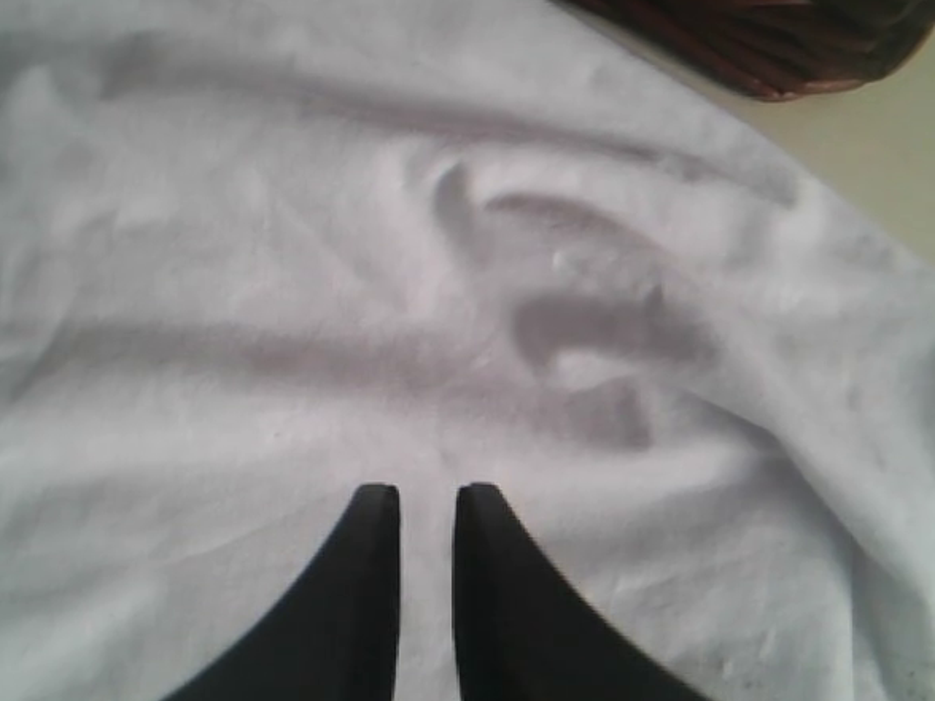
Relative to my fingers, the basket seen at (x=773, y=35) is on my right.
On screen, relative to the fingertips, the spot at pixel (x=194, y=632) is lower.
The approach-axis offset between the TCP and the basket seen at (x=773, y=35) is 0.117 metres.
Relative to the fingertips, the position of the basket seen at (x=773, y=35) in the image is higher.
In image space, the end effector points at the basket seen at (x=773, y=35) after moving up.
